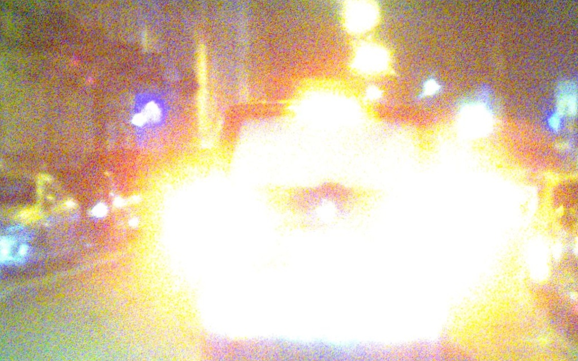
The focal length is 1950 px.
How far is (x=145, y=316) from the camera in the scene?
706 inches

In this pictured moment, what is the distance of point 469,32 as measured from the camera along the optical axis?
63.7 meters

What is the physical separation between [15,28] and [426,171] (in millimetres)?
30564

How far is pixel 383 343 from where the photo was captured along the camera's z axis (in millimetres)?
13338

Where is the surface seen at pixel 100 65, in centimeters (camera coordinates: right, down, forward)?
(-544, -329, 5613)

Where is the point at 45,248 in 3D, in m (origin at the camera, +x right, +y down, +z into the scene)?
(-3.27, 0.90, 26.12)

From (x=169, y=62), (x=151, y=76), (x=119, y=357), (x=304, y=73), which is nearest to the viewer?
(x=304, y=73)

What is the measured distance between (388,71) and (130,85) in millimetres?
52950

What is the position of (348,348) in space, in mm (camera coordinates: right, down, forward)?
(406, 1140, 13290)

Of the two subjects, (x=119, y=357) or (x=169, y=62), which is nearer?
(x=119, y=357)

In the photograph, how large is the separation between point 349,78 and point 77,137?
42.3 m

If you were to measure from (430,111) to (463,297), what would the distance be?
4.25 feet

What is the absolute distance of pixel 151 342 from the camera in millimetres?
16180

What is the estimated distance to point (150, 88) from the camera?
66.0m

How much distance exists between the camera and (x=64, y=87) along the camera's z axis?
55.1 m

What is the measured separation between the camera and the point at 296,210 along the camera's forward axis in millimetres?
13369

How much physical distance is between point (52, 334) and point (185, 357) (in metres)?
2.51

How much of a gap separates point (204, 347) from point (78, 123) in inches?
1661

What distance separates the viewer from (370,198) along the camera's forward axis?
13.4 metres

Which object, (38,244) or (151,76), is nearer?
(38,244)

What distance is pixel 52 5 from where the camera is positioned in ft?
165

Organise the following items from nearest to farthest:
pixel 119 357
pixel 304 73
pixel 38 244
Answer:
pixel 304 73 < pixel 119 357 < pixel 38 244

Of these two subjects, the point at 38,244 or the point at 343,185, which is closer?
the point at 343,185
